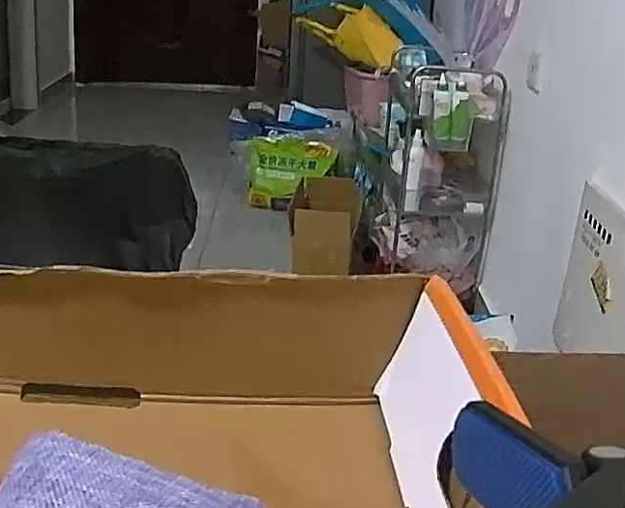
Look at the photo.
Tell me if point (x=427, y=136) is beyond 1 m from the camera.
yes
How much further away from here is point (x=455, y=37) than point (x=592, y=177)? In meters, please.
1.02 m
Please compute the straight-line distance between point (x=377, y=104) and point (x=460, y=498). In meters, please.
2.14 m
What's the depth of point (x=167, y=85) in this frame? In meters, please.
4.52 m
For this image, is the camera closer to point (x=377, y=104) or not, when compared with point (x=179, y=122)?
yes
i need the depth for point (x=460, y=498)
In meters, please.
0.24 m
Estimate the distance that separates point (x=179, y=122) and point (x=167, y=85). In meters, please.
0.85 m
